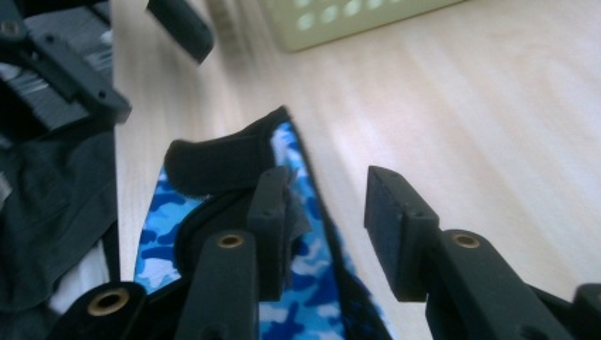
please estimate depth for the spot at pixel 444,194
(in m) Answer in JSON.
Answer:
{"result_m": 0.15}
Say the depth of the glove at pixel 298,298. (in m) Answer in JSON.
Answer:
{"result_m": 0.11}
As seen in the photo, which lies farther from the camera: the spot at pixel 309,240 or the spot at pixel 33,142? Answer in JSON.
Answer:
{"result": "spot at pixel 33,142"}
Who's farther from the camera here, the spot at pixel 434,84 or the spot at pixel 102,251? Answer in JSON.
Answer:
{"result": "spot at pixel 102,251"}
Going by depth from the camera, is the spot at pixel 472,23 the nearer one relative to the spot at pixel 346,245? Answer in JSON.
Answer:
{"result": false}
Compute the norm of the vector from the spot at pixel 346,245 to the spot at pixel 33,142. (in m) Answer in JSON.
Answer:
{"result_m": 0.35}
